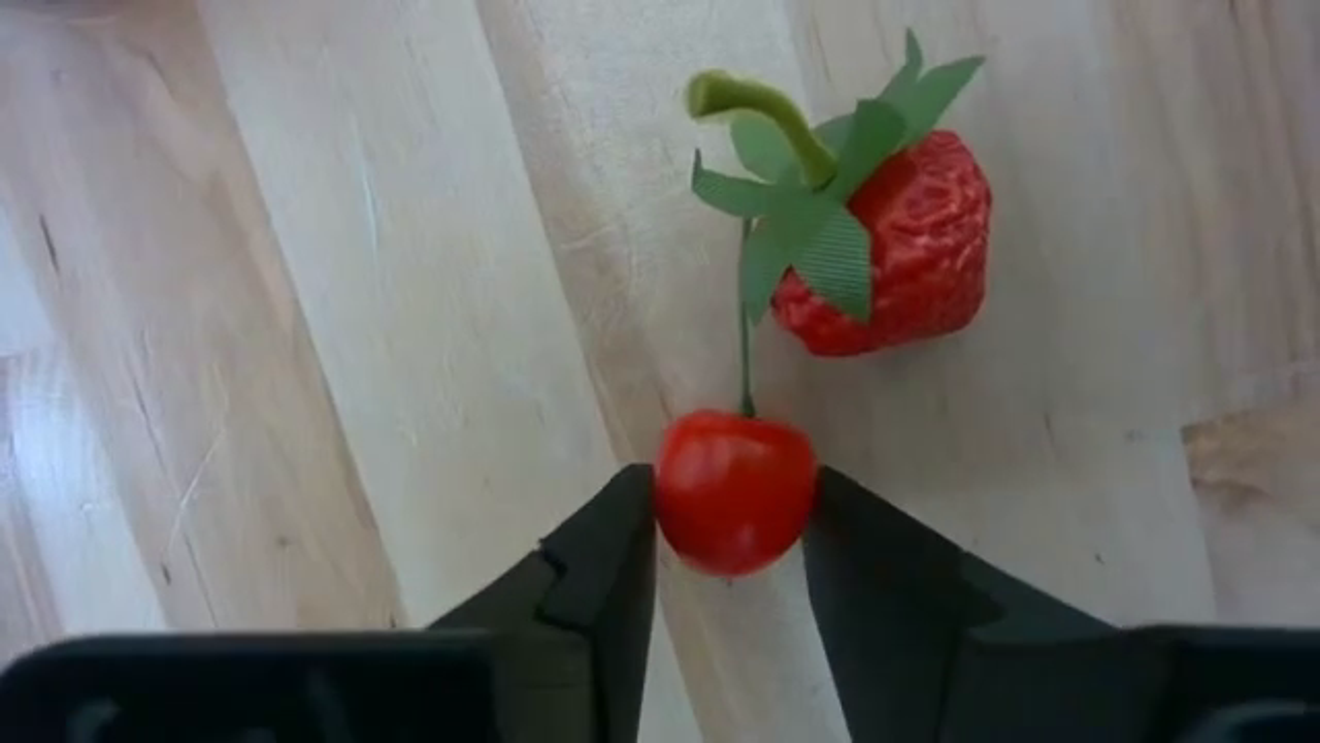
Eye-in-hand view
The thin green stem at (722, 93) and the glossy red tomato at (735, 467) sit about 5 cm from each other.
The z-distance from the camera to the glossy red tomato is 9 cm.
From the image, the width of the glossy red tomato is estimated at 2 cm.
